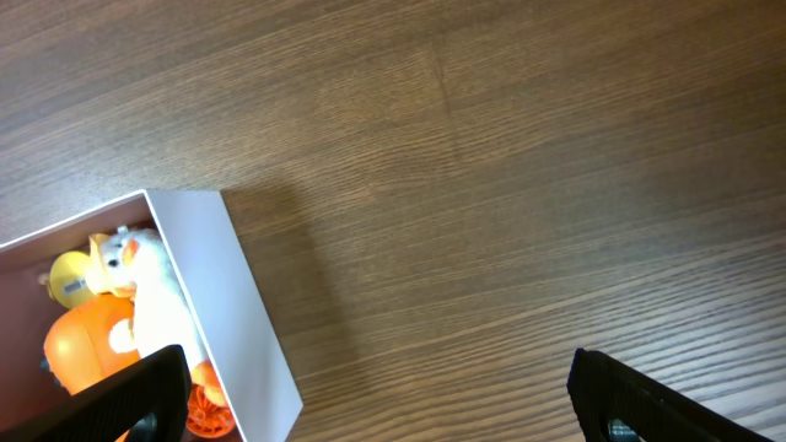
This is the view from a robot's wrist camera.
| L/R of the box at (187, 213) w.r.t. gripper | left |
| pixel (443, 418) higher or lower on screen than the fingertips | lower |
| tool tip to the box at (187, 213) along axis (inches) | 7 |
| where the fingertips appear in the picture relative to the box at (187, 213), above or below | below |
